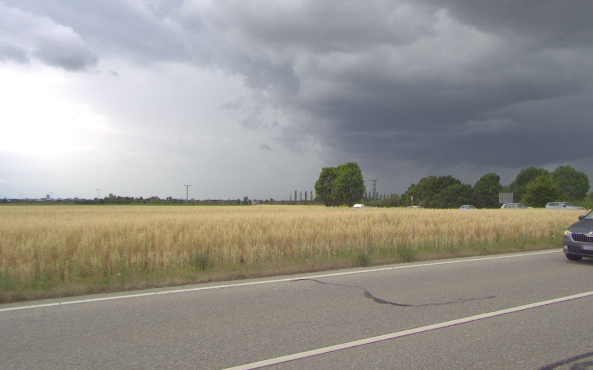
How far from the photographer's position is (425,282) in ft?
25.0

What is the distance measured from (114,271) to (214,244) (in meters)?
2.33

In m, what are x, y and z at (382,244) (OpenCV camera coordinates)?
(2.19, 1.46, 11.39)

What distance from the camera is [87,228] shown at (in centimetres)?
951

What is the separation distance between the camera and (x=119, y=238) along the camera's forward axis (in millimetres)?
8950

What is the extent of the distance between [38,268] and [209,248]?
3072 millimetres

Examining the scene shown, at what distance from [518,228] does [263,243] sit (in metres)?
10.2

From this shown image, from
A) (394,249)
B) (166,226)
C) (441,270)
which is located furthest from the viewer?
(394,249)

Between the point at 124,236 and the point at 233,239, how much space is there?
7.50 ft

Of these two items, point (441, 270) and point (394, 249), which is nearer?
point (441, 270)

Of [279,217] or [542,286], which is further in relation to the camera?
[279,217]

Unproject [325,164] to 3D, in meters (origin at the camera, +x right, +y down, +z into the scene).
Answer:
(5.19, -3.47, 78.92)

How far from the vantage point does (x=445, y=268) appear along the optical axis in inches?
363

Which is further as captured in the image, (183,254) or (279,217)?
(279,217)

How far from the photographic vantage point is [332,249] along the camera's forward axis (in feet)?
35.4

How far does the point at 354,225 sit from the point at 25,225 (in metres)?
7.84

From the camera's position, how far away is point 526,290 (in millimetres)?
6956

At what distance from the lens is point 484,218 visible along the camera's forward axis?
15.6 metres

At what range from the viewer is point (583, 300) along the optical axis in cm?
626

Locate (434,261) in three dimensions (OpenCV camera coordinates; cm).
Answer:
(308, 164, 999)

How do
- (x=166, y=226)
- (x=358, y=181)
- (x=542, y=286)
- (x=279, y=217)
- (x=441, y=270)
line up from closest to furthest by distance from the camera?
(x=542, y=286)
(x=441, y=270)
(x=166, y=226)
(x=279, y=217)
(x=358, y=181)

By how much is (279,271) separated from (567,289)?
4.96 m

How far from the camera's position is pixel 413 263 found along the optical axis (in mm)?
9849
